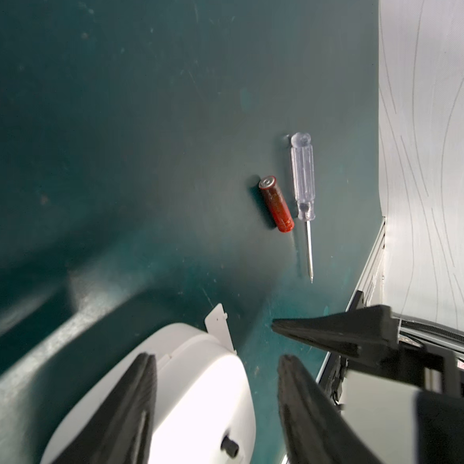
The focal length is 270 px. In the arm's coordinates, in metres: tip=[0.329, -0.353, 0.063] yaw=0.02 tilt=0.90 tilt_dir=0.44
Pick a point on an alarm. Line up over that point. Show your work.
Alarm: at (195, 384)
Where the gripper would land: (139, 322)
Gap right in the image ≈ 0.001 m
Gap up in the image ≈ -0.012 m
Image right, in the arm's axes = (cos(yaw), sin(yaw)) = (cos(0.02), sin(0.02)) = (1.000, 0.020)
Image up, in the arm's axes = (-sin(yaw), cos(yaw)) = (-0.020, 1.000)
Move = gap right * image right + gap up * image up = 0.001 * (1.000, 0.020) + (-0.012) * (-0.020, 1.000) = (0.001, -0.012) m
New position = tip + move = (0.329, -0.353) + (0.001, -0.012) = (0.330, -0.365) m
Length of the move = sqrt(0.001^2 + (-0.012)^2) = 0.012 m
Lined up before moving (within 0.02 m)? 0.012 < 0.02, so yes
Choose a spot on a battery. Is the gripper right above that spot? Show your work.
Battery: at (276, 203)
Where the gripper would land: (139, 322)
Gap right in the image ≈ 0.112 m
Gap up in the image ≈ 0.048 m
Image right, in the arm's axes = (cos(yaw), sin(yaw)) = (cos(0.02), sin(0.02)) = (1.000, 0.020)
Image up, in the arm's axes = (-sin(yaw), cos(yaw)) = (-0.020, 1.000)
Move = gap right * image right + gap up * image up = 0.112 * (1.000, 0.020) + 0.048 * (-0.020, 1.000) = (0.111, 0.050) m
New position = tip + move = (0.329, -0.353) + (0.111, 0.050) = (0.440, -0.303) m
Length of the move = sqrt(0.111^2 + 0.050^2) = 0.122 m
Lined up (within 0.02 m)? 0.122 >= 0.02, so no
